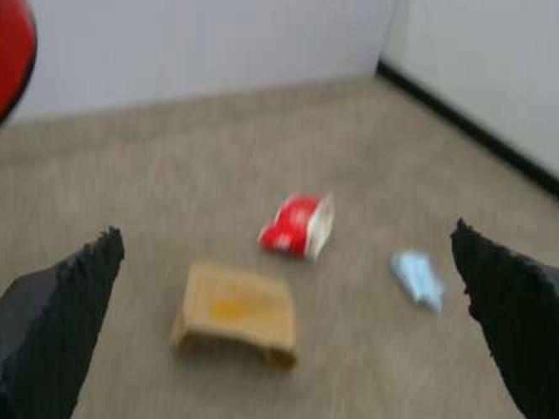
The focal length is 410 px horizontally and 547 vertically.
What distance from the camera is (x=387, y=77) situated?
1536 millimetres

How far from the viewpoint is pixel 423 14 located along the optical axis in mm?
1431

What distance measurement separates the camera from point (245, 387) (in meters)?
0.529

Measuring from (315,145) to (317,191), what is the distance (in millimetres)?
170

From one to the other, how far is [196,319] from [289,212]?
0.317m

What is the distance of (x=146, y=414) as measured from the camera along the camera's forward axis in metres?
0.468

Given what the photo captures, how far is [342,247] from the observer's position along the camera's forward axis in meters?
0.792

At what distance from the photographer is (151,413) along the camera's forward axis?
47.0cm

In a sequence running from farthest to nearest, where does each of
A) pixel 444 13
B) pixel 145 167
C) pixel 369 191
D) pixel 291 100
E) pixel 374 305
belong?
1. pixel 444 13
2. pixel 291 100
3. pixel 369 191
4. pixel 145 167
5. pixel 374 305

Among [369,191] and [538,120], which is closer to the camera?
[369,191]

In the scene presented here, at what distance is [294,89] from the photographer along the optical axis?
125.6cm

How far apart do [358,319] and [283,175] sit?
33.2 cm

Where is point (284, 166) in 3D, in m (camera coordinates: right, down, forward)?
(0.011, -0.073, 0.944)

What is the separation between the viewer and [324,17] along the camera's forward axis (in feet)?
4.137

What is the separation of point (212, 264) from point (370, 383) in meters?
0.284

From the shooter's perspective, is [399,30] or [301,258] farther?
[399,30]

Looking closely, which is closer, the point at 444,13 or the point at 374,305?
the point at 374,305

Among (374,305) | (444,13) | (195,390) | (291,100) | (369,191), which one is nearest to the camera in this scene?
(195,390)

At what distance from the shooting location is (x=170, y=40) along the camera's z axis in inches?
37.24

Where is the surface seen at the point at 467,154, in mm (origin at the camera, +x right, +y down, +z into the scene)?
(564, -122, 1266)

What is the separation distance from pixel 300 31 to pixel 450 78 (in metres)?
0.531

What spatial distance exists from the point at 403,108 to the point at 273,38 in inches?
19.68

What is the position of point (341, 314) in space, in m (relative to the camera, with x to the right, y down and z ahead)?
(0.101, 0.131, 0.672)
